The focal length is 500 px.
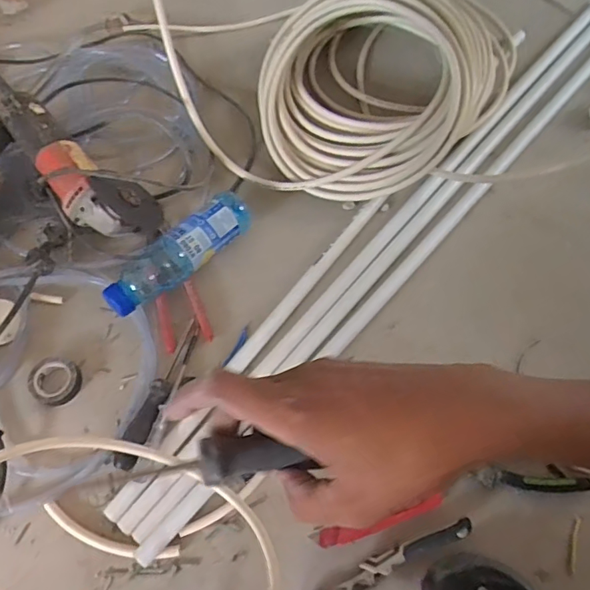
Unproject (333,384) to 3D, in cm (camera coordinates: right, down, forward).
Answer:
(1.9, 4.4, 24.4)

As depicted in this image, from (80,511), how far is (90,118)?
0.56 m

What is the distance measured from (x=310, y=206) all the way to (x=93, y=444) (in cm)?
41.2

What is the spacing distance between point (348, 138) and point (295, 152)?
0.250 ft

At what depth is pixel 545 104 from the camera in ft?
2.50

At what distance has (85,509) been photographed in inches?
21.62

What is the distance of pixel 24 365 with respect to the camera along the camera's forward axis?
0.62 m

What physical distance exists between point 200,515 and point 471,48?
66.9 cm

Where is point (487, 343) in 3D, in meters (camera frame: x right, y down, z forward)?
(0.263, 0.066, 0.677)

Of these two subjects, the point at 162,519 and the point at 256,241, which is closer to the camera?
the point at 162,519

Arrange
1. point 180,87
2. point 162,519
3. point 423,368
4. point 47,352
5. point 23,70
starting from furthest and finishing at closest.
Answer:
point 23,70 > point 180,87 > point 47,352 > point 162,519 > point 423,368

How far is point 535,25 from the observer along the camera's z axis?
83.0 cm

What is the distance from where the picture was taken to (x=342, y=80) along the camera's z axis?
0.81 m

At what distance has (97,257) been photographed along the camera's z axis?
66.4 centimetres

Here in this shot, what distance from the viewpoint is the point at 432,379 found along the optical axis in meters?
0.25

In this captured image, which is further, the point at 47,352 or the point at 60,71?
the point at 60,71

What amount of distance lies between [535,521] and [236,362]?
1.255ft

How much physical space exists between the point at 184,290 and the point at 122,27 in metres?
0.50

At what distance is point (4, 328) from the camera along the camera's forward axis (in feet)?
2.01

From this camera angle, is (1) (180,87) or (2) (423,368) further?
(1) (180,87)

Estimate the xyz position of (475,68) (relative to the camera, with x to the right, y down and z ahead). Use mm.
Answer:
(238, -298, 654)

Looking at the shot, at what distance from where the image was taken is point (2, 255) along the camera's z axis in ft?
2.21

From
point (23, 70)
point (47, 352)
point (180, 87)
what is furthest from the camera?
point (23, 70)
